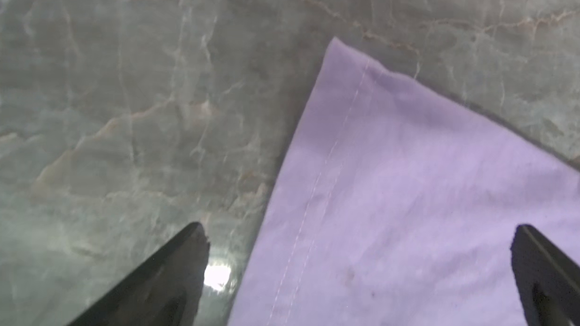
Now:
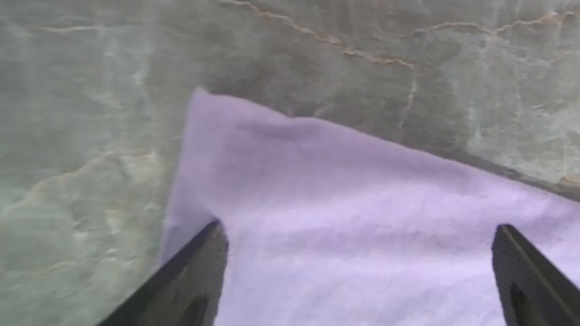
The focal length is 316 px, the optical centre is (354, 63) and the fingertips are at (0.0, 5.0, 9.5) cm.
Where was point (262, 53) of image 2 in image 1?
[301, 29]
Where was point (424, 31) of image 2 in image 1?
[428, 24]
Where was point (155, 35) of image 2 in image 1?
[222, 8]
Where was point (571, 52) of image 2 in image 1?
[544, 52]
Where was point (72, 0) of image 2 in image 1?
out of view
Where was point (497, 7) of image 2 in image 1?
[485, 11]
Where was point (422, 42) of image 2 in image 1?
[426, 32]
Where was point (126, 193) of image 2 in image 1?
[180, 136]
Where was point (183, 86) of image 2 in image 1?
[237, 50]
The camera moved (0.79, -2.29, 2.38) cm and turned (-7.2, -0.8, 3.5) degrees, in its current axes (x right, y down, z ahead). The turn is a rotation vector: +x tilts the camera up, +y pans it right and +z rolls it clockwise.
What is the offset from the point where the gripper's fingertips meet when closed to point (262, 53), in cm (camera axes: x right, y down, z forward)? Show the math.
In image 1: (301, 29)
Lens distortion: small
With the camera's turn undone = (301, 29) rotated by (7.2, 0.8, -3.5) degrees = (301, -9)
Disparity in y = -9 - 53 = -62 px
Pixels from centre = -9 - 63 = -72 px
Depth = (focal length · move down - pixels from centre · move ahead) / disparity = (316 · (-2.29) - (-72) · 2.38) / (-62) = (-723.64 - (-171.36)) / (-62) = -552.28 / (-62) = 8.9 cm
Right of the camera = (x - centre x) · depth / focal length = (262 - 354) · 8.9 / 316 = -2.6 cm
Down from the camera = (y - centre y) · depth / focal length = (53 - 63) · 8.9 / 316 = -0.3 cm
Offset = (right, down, depth) - fingertips = (-2.6, -0.3, 8.9) - (0.0, 5.0, 9.5) = (-2.6, -5.3, -0.6) cm
Between the fingers? no
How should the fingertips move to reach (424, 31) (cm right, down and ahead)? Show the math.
In image 1: (428, 24)
Lens distortion: small
With the camera's turn undone = (428, 24) rotated by (7.2, 0.8, -3.5) degrees = (431, -22)
Disparity in y = -22 - 31 = -53 px
Pixels from centre = -22 - 63 = -85 px
Depth = (focal length · move down - pixels from centre · move ahead) / disparity = (316 · (-2.29) - (-85) · 2.38) / (-53) = (-723.64 - (-202.3)) / (-53) = -521.34 / (-53) = 9.8 cm
Right of the camera = (x - centre x) · depth / focal length = (424 - 354) · 9.8 / 316 = 2.2 cm
Down from the camera = (y - centre y) · depth / focal length = (31 - 63) · 9.8 / 316 = -1.0 cm
Offset = (right, down, depth) - fingertips = (2.2, -1.0, 9.8) - (0.0, 5.0, 9.5) = (2.2, -6.0, 0.3) cm
Between the fingers? no
